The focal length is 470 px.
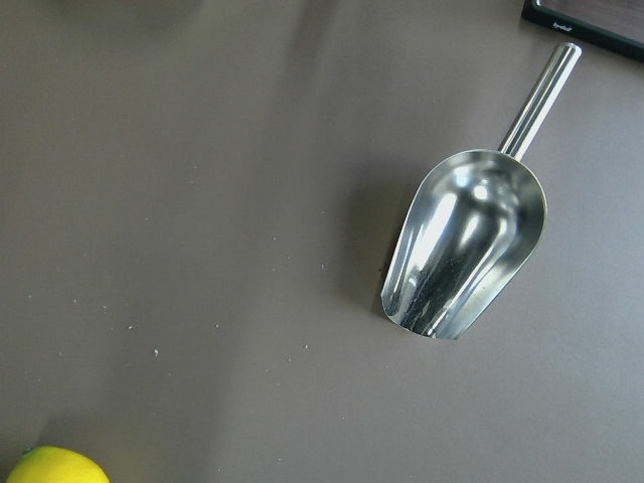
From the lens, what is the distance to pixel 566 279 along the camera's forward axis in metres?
0.38

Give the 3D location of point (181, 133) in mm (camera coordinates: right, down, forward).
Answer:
(-111, -84, 365)

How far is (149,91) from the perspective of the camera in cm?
36.5

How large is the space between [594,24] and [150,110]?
37.4 cm

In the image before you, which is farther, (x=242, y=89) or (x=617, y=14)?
(x=617, y=14)

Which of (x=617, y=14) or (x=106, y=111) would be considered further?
(x=617, y=14)

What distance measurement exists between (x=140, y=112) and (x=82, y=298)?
0.15m

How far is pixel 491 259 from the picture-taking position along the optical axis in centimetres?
35.3

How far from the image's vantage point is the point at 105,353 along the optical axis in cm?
35.1

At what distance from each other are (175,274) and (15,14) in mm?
238

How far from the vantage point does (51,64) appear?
0.36 m

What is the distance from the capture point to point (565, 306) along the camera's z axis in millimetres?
382

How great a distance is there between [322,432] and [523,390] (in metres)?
0.17

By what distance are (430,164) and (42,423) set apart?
1.173 feet

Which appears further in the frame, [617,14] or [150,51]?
[617,14]

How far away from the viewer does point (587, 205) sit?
38.8 cm

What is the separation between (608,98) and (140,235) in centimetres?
40.3

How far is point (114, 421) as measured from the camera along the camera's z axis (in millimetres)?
349

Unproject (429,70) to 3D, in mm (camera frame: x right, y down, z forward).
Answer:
(88, -140, 385)

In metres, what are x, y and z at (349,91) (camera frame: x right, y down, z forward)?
(0.021, -0.121, 0.378)

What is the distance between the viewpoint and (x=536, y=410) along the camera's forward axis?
1.231 ft
